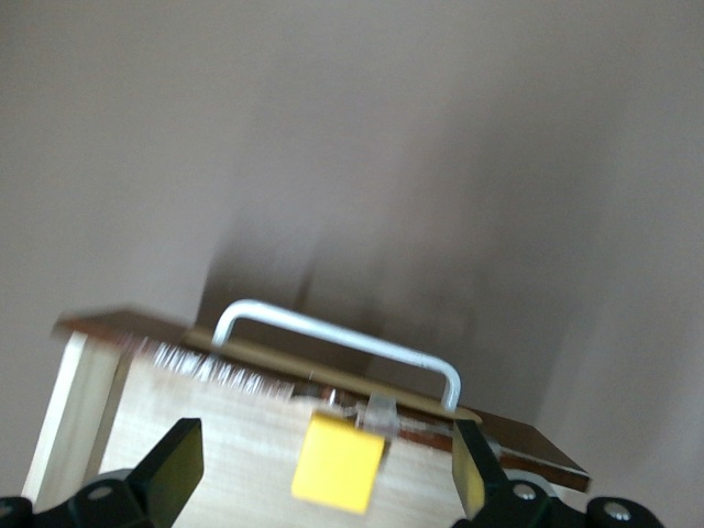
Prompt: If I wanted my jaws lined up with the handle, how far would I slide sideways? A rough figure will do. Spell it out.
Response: Left seven centimetres.

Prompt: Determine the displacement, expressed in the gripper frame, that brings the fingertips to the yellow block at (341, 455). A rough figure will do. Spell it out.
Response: Right zero centimetres; down seven centimetres; forward eleven centimetres.

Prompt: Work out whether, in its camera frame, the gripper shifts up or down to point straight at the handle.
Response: Up.

